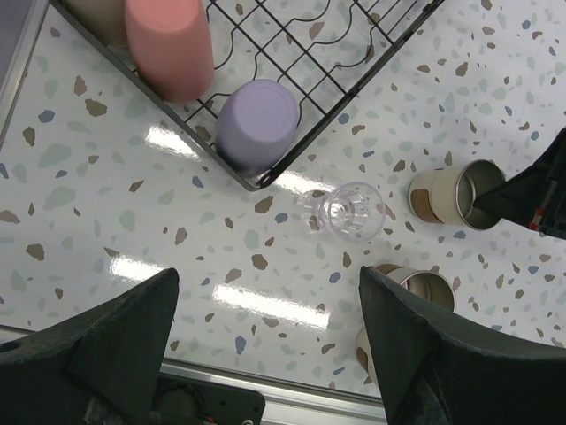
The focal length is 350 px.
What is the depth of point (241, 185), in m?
0.370
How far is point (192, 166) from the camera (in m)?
0.387
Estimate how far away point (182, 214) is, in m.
0.386
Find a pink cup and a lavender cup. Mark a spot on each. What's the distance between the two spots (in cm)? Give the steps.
Pink cup: at (169, 43), depth ≈ 26.3 cm
Lavender cup: at (256, 124), depth ≈ 26.9 cm
Difference in the image plane ≈ 9.1 cm
Depth difference = 26.9 − 26.3 = 0.6 cm
Distance = √(difference in the image plane² + depth difference²) = √(9.1² + 0.6²) = 9.1 cm
